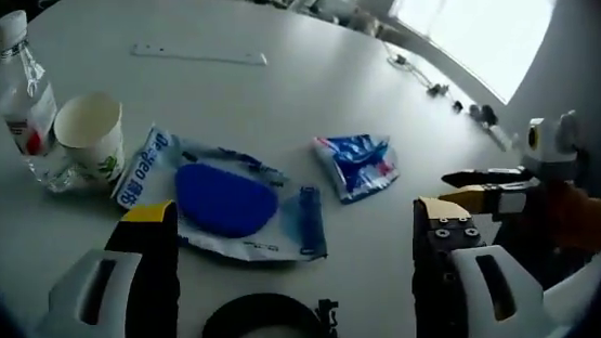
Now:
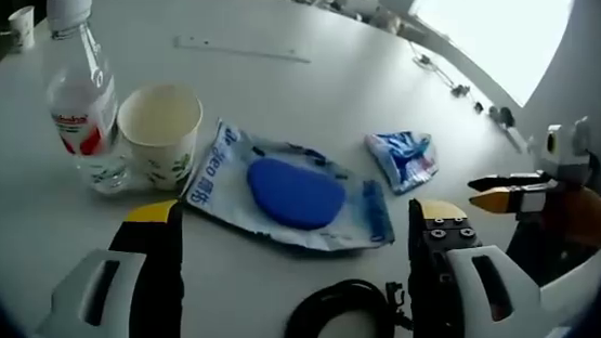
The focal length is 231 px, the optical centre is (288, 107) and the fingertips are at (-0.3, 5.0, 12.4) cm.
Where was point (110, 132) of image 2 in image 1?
[48, 135]
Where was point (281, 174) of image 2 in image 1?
[208, 180]
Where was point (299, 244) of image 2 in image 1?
[216, 251]
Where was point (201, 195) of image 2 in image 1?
[130, 196]
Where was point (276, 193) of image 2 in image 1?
[201, 198]
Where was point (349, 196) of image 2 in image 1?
[281, 204]
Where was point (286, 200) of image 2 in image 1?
[211, 206]
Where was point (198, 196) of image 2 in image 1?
[128, 198]
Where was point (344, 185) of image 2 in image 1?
[278, 193]
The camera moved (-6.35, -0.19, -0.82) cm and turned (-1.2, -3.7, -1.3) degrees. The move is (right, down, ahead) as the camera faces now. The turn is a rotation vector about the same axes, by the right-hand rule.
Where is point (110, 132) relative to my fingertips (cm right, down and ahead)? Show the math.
Same point in image 1: (48, 135)
Lens distortion: too large to triangulate
Depth: about 13.0 cm
Right of the camera: about -13.0 cm
Down from the camera: about 1.9 cm
Offset = (right, down, depth) - fingertips = (-13.0, 1.9, 13.0) - (-0.3, 5.0, 12.4) = (-12.7, -3.1, 0.6) cm
Is that point where the fingertips would close? no
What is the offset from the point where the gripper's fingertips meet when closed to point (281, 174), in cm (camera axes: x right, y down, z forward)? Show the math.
Same point in image 1: (208, 180)
Lens distortion: too large to triangulate
Depth: about 23.8 cm
Right of the camera: about -0.8 cm
Down from the camera: about 7.2 cm
Offset = (right, down, depth) - fingertips = (-0.8, 7.2, 23.8) - (-0.3, 5.0, 12.4) = (-0.5, 2.2, 11.4) cm
Is that point where the fingertips would close? no
